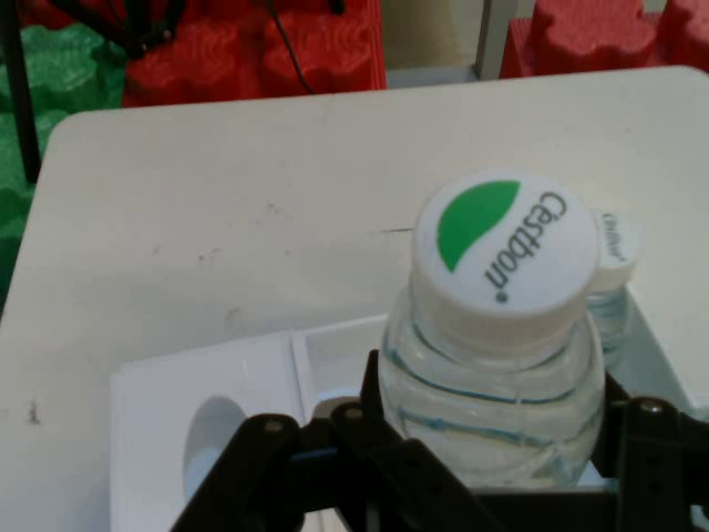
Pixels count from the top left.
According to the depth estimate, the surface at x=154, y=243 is 53.4cm from the camera.
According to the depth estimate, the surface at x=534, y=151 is 57.2cm from the camera.
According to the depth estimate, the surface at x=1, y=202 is 65.9cm from the camera.
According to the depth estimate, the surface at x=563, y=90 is 61.6cm from the camera.
